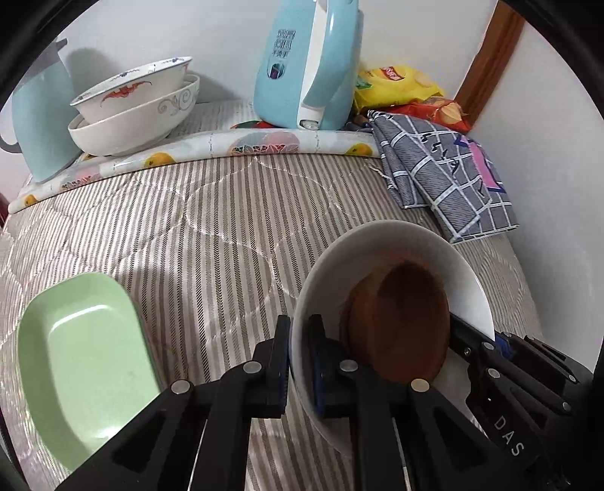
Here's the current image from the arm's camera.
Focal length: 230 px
- Are the camera and the fruit-print mat at (x=242, y=145) more than 0.3 meters apart?
- no
- Can you tell how far the striped quilt at (x=211, y=234) is from the camera? Answer in a sentence.
- That's 0.193 meters.
- camera to point (x=233, y=326) distance pls
Tell me briefly.
- Estimated at 0.160 meters.
- Find the depth of the white bowl at (x=381, y=242). Tell me briefly.
- Roughly 0.119 meters.
- I'm checking: point (x=352, y=164) further than 0.2 meters from the camera?
- yes
- What is the distance between the camera and point (x=230, y=384)? Tell me briefly.
- Depth: 0.066 meters.
